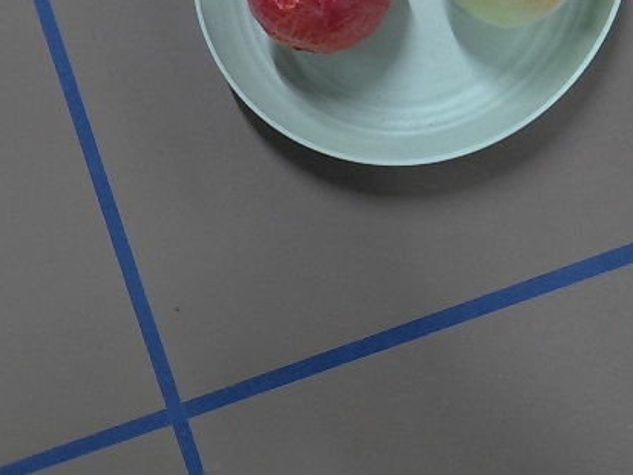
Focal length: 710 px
distance camera to the surface at [413, 187]: 0.393m
the surface at [618, 425] compared to the surface at [81, 157], nearer: the surface at [618, 425]
the surface at [385, 354] depth estimate: 0.394m
